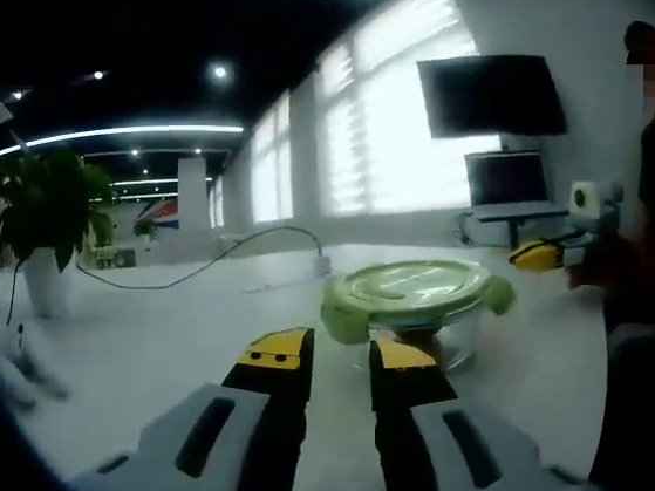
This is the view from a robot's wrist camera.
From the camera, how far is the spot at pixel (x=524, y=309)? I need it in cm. 24.8 cm
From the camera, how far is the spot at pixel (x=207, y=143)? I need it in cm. 447.6 cm
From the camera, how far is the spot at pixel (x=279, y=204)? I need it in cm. 329.5 cm
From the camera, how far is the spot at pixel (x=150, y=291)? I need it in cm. 49.2 cm
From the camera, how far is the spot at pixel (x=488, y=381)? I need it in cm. 14.6 cm
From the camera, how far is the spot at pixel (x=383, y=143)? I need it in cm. 168.1 cm
